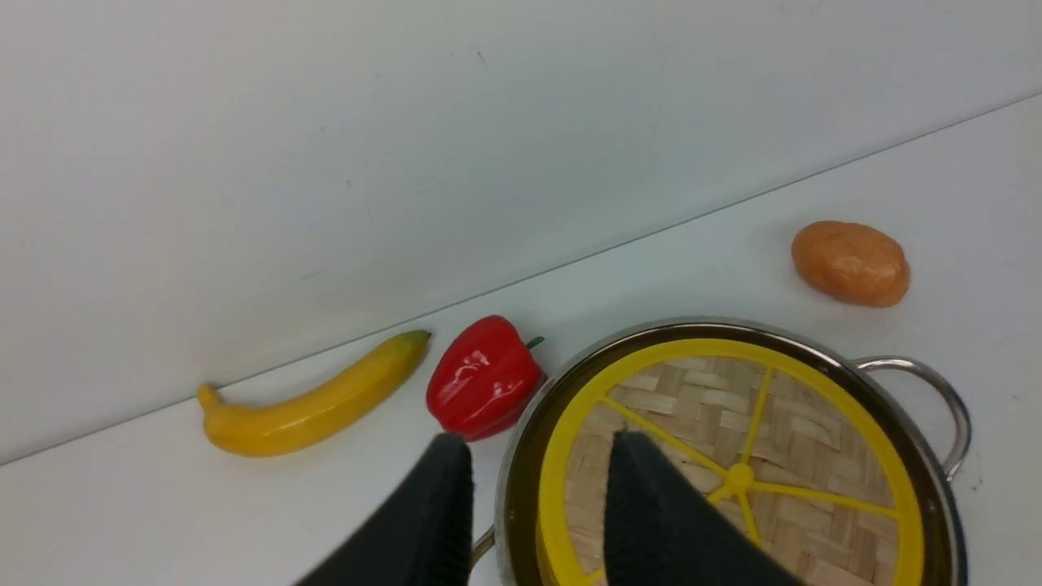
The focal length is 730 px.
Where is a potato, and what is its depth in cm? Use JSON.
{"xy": [848, 259], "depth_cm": 57.6}
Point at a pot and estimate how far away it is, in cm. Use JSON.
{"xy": [518, 534], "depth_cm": 45.7}
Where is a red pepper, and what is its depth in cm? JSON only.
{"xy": [486, 379], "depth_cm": 52.7}
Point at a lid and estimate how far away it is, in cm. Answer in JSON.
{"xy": [761, 430], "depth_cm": 44.8}
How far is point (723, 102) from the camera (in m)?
0.575
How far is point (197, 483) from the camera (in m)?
0.561
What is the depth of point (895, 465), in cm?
44.3
